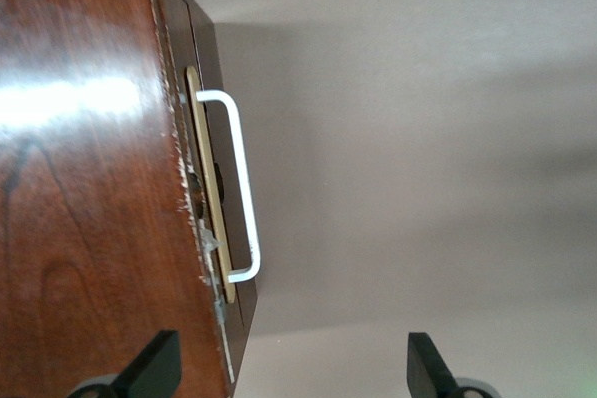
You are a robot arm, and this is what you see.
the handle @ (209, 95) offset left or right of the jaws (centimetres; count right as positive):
-7.8
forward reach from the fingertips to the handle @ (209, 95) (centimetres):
16.3
